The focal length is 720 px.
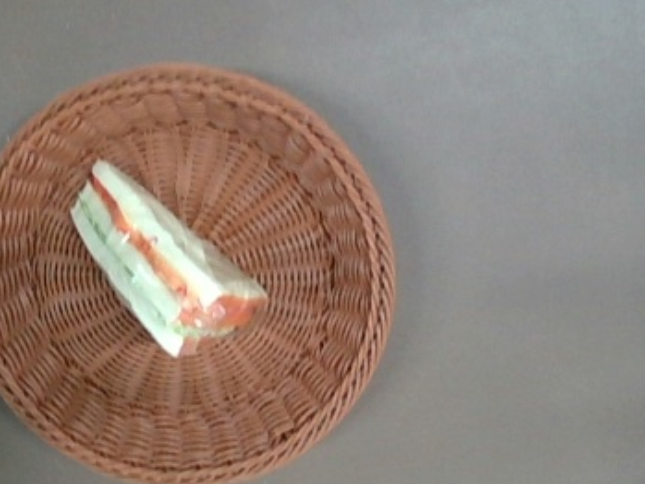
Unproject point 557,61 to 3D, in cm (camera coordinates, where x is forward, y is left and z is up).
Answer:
(53.3, -16.3, 12.7)

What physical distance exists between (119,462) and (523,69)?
0.396 meters

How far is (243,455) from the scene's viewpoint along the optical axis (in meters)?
0.492

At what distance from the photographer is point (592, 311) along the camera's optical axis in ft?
1.824

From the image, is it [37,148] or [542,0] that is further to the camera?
[542,0]

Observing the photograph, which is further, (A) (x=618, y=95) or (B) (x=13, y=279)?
(A) (x=618, y=95)

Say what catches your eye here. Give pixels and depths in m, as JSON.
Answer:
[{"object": "sandwich", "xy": [163, 263], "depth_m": 0.436}, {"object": "round reddish-brown wicker basket", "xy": [41, 364], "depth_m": 0.487}]

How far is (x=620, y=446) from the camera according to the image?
0.571m

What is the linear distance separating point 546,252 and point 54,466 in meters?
0.401

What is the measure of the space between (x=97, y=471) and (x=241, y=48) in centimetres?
31.3

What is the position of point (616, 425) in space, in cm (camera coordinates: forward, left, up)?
(56.9, -22.0, -14.0)

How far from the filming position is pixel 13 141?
443mm

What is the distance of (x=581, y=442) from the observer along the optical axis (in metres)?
0.567

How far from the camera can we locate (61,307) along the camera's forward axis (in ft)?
1.628

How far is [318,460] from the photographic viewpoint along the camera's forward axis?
0.543 metres

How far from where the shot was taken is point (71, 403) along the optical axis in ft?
1.604

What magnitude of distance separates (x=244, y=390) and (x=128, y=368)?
87mm
